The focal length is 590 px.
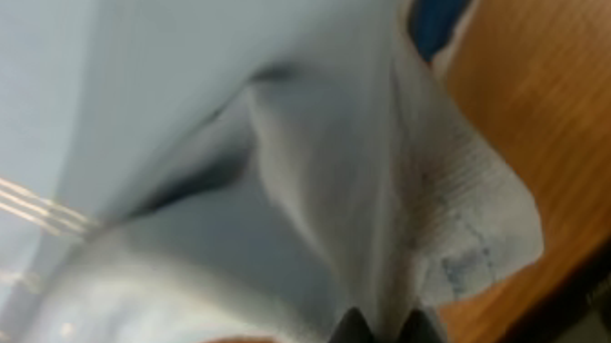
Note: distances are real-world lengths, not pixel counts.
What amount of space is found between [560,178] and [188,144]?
0.511ft

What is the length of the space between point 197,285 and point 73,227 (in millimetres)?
69

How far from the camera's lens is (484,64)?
206mm

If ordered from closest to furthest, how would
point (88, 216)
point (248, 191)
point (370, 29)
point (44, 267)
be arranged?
point (370, 29)
point (248, 191)
point (88, 216)
point (44, 267)

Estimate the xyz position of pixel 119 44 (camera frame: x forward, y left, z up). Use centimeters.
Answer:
(22.3, 6.7, 4.7)

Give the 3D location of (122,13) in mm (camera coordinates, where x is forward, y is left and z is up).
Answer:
(214, 63, 56)

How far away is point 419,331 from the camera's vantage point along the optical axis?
0.081m

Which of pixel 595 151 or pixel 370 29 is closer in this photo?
pixel 370 29

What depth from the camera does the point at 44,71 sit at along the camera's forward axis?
0.781 feet

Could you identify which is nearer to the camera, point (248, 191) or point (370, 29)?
point (370, 29)

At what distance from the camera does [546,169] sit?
9.38 inches

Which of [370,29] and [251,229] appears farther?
[251,229]

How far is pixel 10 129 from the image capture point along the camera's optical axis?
26.4 cm

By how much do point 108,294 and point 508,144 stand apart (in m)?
0.214

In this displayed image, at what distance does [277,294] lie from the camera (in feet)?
0.851

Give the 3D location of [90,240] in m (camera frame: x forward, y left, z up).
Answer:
(0.305, 0.103, -0.033)

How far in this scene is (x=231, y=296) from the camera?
277 mm

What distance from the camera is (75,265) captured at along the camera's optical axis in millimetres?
321

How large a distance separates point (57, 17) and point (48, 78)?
0.103 feet

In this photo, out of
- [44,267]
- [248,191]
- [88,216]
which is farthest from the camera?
[44,267]

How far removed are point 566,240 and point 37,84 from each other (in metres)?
0.228

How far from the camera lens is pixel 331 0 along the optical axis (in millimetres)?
189

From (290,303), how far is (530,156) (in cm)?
11.8
